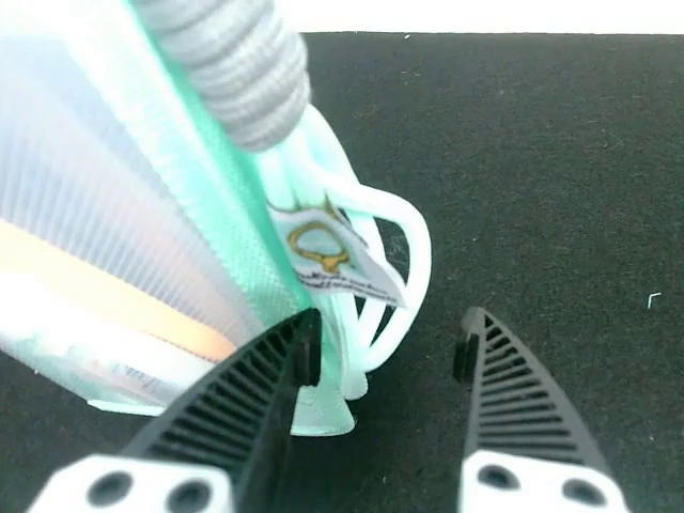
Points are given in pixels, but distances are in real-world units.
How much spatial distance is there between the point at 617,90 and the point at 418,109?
0.112 meters

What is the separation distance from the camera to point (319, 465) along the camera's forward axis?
18.6 centimetres

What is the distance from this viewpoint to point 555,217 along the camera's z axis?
0.231m

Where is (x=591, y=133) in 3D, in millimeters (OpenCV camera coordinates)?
(127, -66, 258)

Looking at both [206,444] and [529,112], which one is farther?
[529,112]

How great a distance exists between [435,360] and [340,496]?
0.209 ft

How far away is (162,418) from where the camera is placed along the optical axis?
0.092 metres

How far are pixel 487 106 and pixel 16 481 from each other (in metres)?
0.307

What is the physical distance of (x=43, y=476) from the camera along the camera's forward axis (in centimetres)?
20.7

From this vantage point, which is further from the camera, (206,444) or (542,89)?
(542,89)

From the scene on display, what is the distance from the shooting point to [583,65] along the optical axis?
292 mm

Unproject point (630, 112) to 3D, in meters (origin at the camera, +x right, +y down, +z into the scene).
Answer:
(0.149, -0.078, 0.260)

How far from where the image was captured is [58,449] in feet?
0.699

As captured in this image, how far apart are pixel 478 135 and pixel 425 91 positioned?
5.8cm

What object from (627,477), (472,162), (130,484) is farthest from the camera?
(472,162)

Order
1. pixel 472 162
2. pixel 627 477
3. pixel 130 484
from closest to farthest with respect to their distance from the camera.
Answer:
pixel 130 484 → pixel 627 477 → pixel 472 162

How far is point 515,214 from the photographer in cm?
23.7

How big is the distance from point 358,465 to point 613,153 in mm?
196

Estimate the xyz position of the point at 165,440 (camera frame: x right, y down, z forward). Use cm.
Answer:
(-3.4, 3.3, 8.8)

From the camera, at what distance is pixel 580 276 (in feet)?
0.686

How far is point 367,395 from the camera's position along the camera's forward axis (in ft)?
0.648

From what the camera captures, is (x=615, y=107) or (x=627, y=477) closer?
(x=627, y=477)
